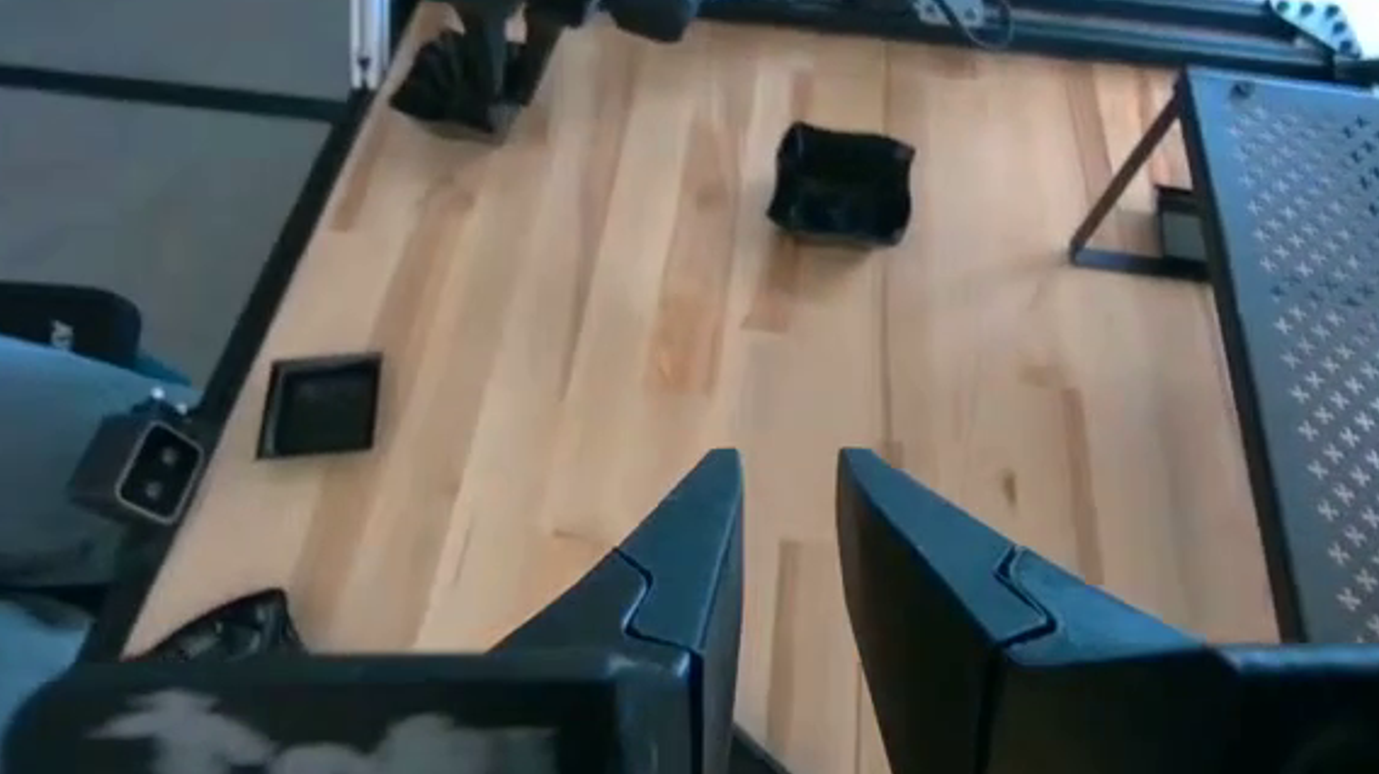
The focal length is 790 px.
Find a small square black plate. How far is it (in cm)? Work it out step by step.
Location: (324, 389)
Edge pixels: (265, 406), (375, 406)
Apparent span = 375 - 265 = 110 px
Physical span ~ 6.0 cm
Distance from the camera = focal length * physical span / apparent span = 790 * 6.0 / 110 = 43.1 cm
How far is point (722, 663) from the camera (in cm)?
7.7
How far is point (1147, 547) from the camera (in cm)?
43.3
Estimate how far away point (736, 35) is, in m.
0.623
